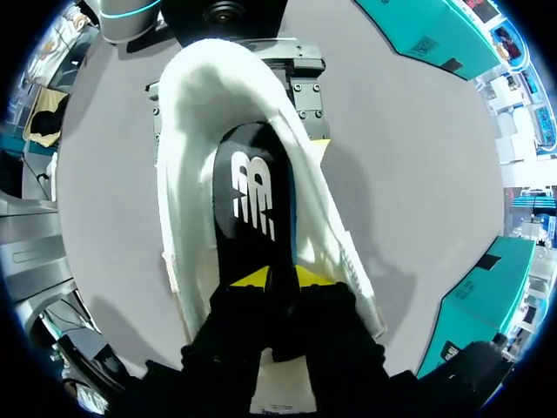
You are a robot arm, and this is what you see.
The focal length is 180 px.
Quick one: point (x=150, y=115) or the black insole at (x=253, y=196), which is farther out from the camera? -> Point (x=150, y=115)
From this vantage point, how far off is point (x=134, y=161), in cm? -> 15.1 centimeters
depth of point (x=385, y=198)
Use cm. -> 17.1 centimeters
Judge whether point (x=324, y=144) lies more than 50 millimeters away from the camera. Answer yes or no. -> Yes
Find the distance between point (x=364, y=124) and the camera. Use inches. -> 6.6 inches
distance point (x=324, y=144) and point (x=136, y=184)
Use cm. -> 18.7 centimeters
